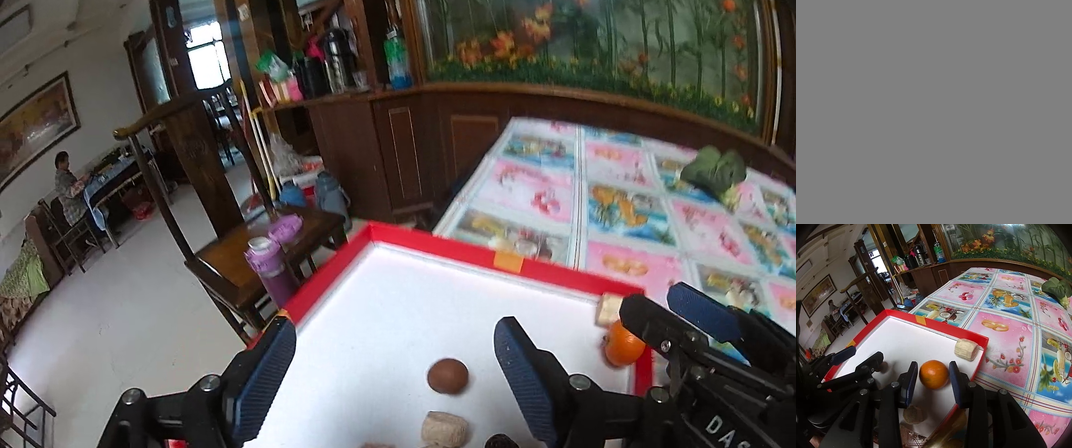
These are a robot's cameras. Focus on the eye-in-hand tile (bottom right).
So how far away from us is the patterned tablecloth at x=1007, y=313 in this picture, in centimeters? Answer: around 18.6 cm
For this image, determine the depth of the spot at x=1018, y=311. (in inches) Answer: around 7.1 in
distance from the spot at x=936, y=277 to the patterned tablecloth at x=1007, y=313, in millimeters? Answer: around 1312 mm
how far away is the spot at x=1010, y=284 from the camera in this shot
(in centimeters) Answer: around 27.3 cm
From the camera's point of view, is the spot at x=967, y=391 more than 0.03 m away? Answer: yes
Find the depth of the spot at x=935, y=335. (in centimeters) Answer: around 19.0 cm
